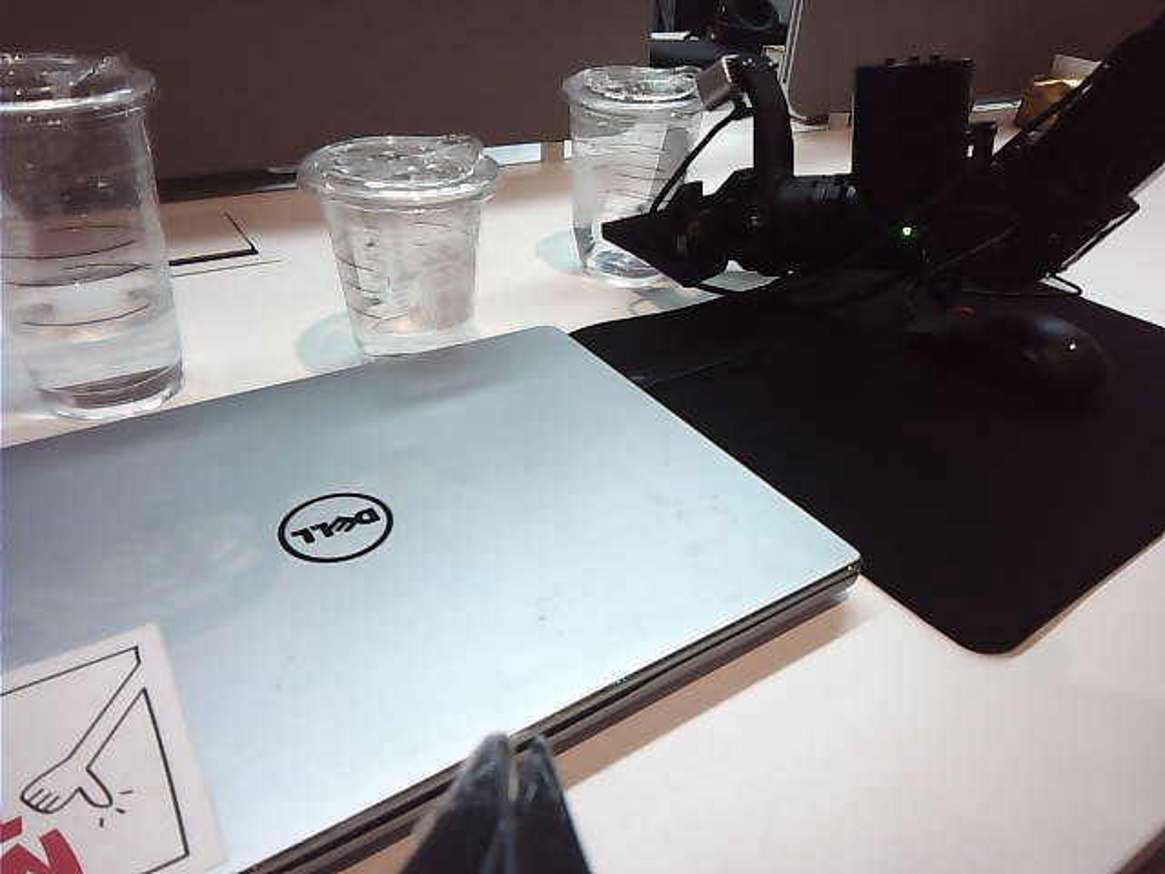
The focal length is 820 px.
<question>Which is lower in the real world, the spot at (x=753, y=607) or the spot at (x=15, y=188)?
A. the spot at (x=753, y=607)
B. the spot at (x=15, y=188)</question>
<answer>A.</answer>
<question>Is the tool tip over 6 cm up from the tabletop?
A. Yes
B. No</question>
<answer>A.</answer>
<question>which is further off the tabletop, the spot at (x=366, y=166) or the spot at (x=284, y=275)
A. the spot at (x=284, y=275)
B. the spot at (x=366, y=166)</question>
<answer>B.</answer>
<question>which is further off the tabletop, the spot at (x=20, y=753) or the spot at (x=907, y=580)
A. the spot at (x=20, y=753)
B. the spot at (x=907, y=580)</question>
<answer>A.</answer>
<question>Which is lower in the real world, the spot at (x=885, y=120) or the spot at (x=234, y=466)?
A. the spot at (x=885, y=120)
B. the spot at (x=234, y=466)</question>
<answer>B.</answer>
